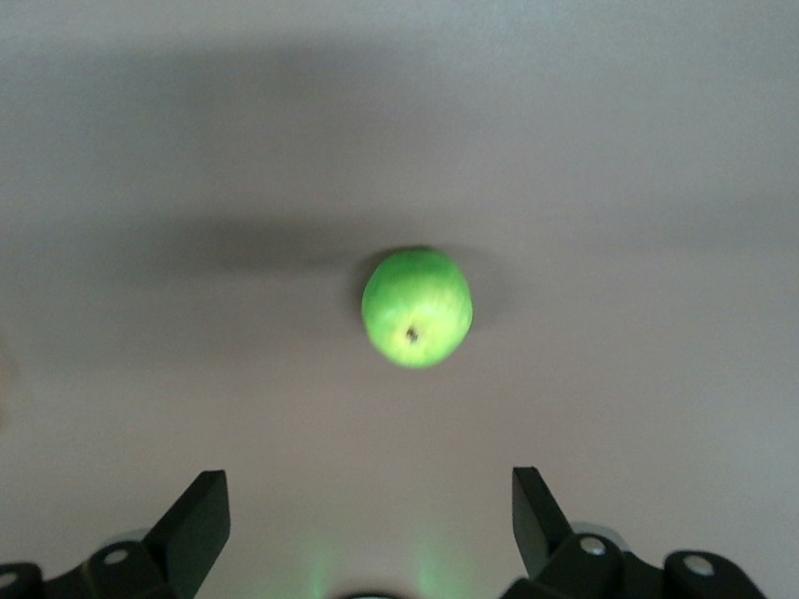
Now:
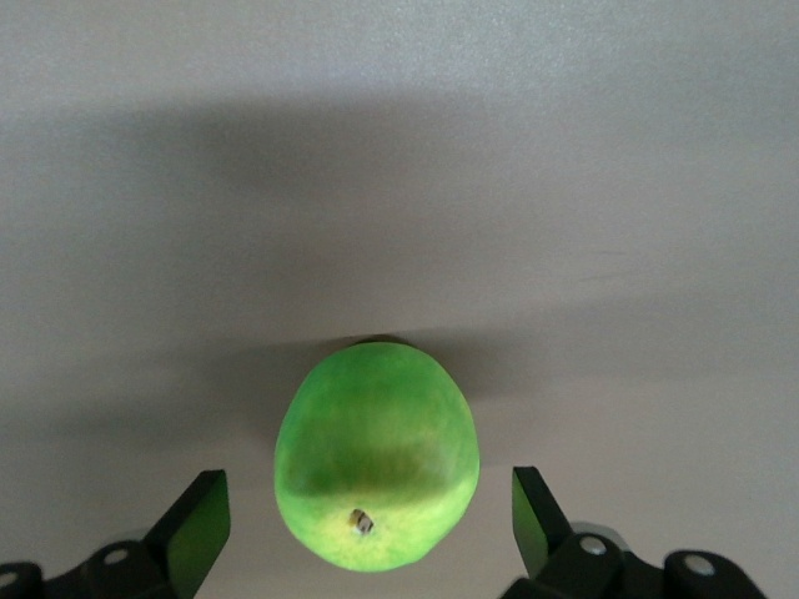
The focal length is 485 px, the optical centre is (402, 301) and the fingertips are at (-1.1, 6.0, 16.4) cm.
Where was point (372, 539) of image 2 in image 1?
[416, 345]
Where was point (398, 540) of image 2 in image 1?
[430, 346]
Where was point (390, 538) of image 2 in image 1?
[425, 344]
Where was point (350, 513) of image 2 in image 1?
[406, 329]
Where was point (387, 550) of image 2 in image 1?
[423, 352]
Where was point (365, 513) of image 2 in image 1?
[414, 330]
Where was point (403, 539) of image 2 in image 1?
[432, 346]
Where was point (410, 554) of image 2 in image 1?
[435, 355]
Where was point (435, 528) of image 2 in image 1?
[449, 340]
